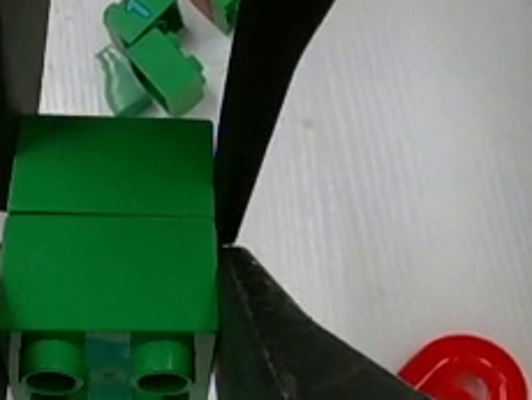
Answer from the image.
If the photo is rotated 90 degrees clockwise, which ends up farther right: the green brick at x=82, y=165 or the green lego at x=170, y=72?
the green lego
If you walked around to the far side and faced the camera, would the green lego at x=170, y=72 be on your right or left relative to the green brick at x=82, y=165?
left
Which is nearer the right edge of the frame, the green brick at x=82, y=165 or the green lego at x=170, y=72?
the green lego
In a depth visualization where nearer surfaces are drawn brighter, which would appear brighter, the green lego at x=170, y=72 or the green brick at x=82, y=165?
the green brick
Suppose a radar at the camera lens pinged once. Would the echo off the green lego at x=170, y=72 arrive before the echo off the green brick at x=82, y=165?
no
